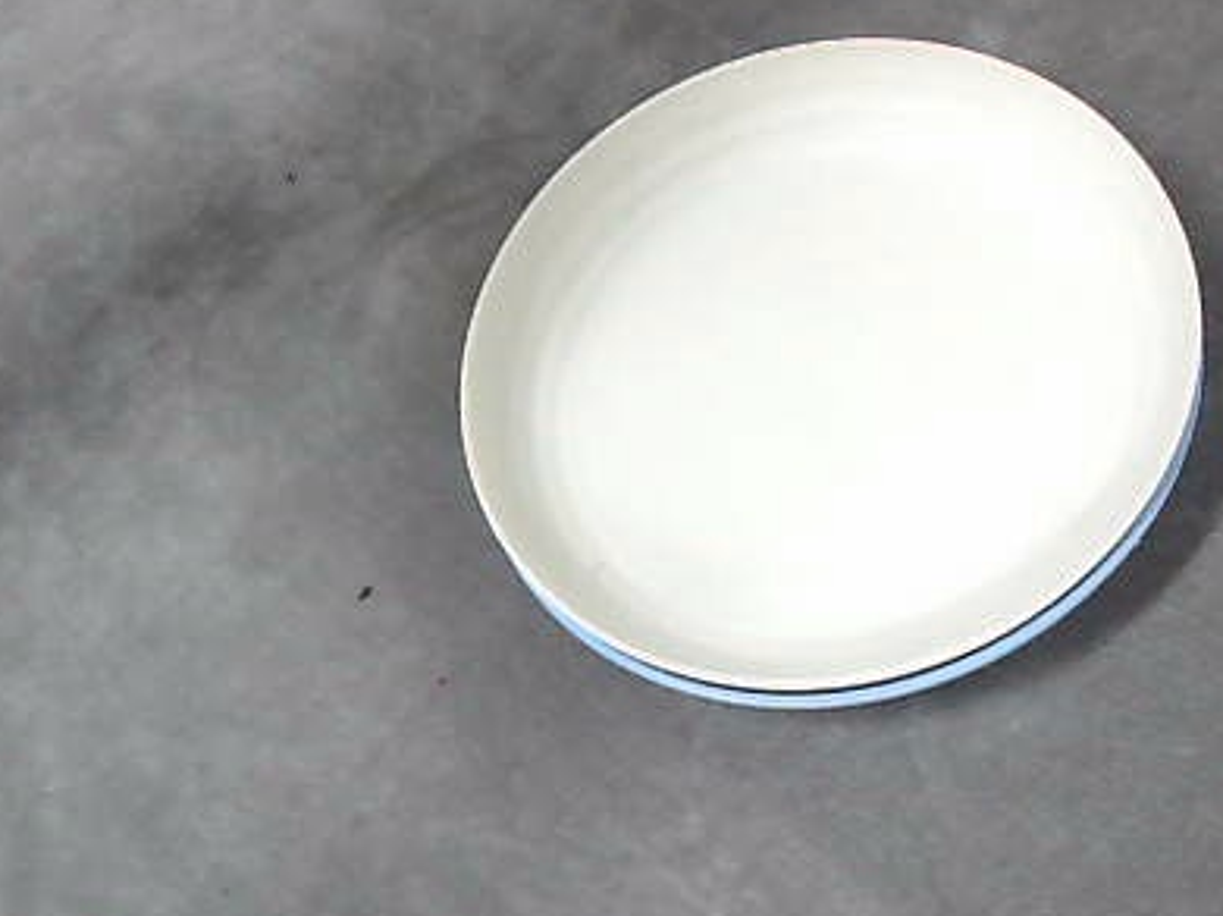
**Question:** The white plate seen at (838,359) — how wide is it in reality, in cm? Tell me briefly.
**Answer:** Just about 20.4 centimeters.

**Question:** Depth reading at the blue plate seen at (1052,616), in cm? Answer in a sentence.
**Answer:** It's roughly 35.6 centimeters from the lens.

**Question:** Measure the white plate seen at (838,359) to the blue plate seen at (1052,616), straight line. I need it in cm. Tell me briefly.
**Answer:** Around 10.8 centimeters.

